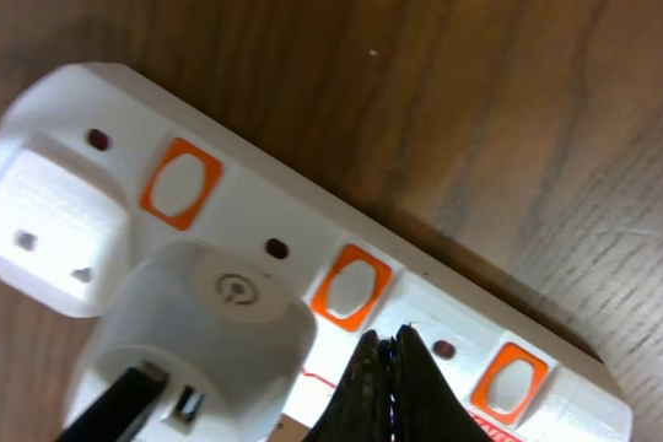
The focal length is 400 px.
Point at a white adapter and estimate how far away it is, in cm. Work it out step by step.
Location: (205, 319)
Edge pixels: (102, 319), (285, 399)
Size in the image = √((285 - 102)² + (399 - 319)²) = 200 px
Actual size ≈ 4.3 cm
Distance = focal length · actual size / size in the image = 400 · 4.3 / 200 = 8.6 cm
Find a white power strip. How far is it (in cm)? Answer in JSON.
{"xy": [116, 165], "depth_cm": 10.3}
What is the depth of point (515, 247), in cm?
12.4
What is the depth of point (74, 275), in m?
0.11
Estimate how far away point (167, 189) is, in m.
0.10
